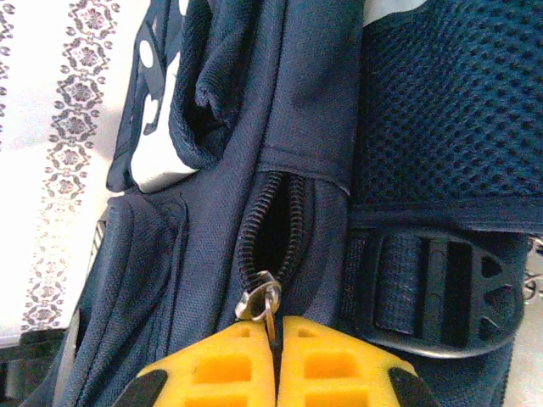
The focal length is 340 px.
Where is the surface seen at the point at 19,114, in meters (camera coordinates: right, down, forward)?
(-0.407, -0.150, 0.533)

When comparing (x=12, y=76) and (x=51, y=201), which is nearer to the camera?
(x=12, y=76)

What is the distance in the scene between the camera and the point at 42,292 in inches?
26.74

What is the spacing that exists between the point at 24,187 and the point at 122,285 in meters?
0.610

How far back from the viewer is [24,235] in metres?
0.614

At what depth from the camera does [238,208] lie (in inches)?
4.01

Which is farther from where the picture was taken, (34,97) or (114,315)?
(34,97)

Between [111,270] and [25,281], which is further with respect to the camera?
[25,281]

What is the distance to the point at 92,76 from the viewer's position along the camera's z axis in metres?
0.565

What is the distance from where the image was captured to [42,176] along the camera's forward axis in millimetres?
589

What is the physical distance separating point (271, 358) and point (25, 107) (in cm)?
64.1

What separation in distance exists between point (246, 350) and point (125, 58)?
637mm

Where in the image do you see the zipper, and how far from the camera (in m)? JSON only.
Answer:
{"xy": [271, 216], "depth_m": 0.101}

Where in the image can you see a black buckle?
[441, 288]

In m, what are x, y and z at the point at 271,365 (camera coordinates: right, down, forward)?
(0.000, 0.031, 0.066)

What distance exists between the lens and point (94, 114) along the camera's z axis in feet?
1.944

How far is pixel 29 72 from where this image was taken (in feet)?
1.695

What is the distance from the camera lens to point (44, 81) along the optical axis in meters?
0.533

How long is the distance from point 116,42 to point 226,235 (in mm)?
599
